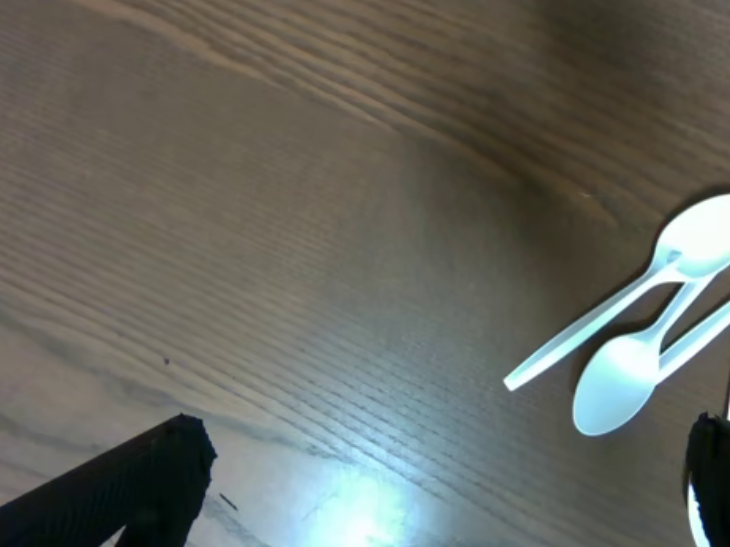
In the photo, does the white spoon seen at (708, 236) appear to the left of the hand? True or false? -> false
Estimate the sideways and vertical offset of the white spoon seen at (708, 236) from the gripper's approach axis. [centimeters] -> 15.0 right / 4.1 down
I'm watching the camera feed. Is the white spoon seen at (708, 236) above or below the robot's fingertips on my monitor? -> above
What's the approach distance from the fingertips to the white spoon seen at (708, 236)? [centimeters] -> 19.5
